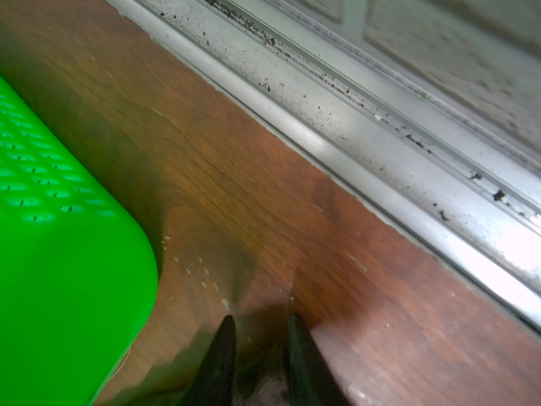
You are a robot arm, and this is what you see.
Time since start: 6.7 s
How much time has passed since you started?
6.7 seconds have passed since I started.
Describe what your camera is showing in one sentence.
A bright green plastic item with small holes rests on a brown wood-grain surface beside a dirty metal track, with two dark gripper tips at the bottom edge.
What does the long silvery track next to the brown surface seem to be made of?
Metal, probably aluminium
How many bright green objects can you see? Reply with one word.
One
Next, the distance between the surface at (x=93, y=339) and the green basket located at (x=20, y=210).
Estimated: 4.5 cm.
